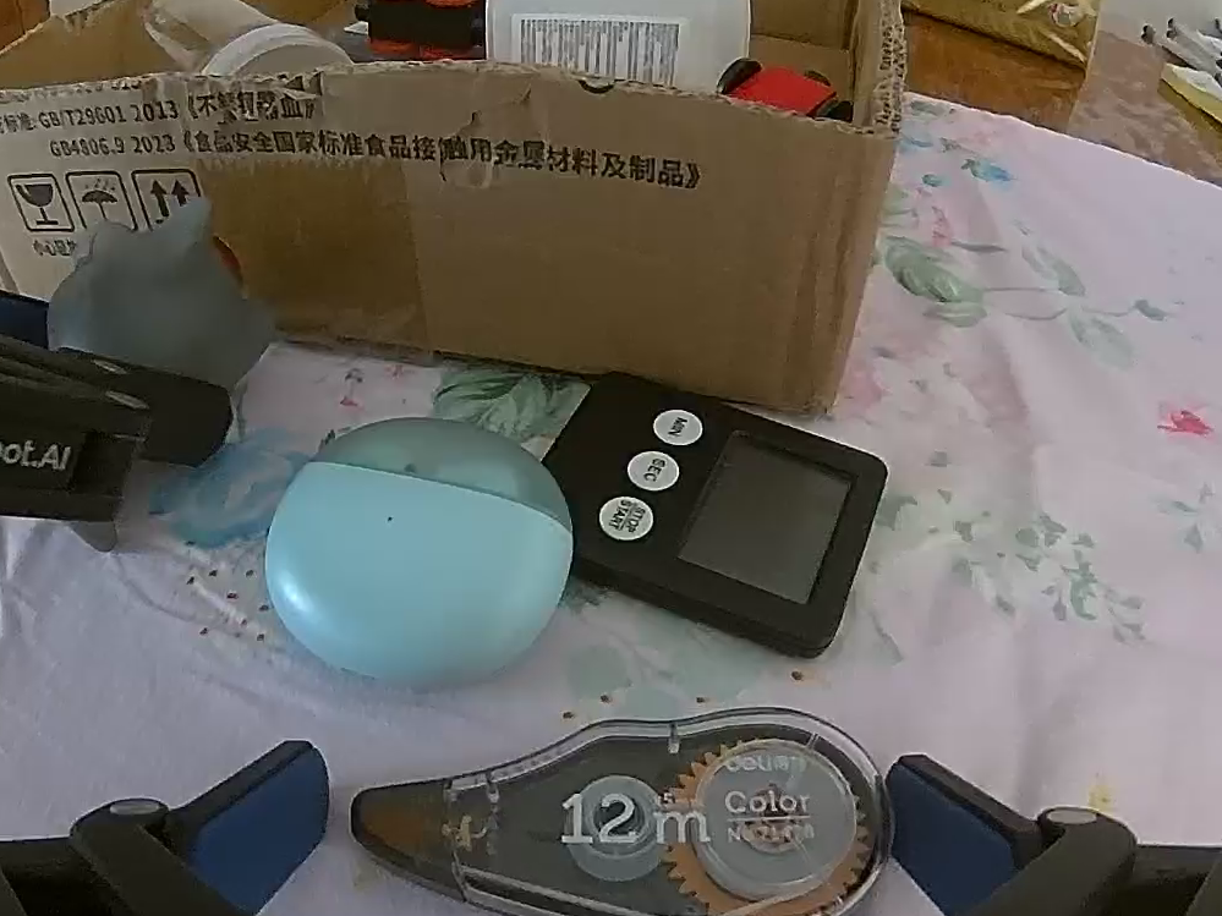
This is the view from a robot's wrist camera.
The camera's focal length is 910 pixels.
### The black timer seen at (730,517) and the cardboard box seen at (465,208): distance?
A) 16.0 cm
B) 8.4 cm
B

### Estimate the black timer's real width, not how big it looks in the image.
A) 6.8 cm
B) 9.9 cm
A

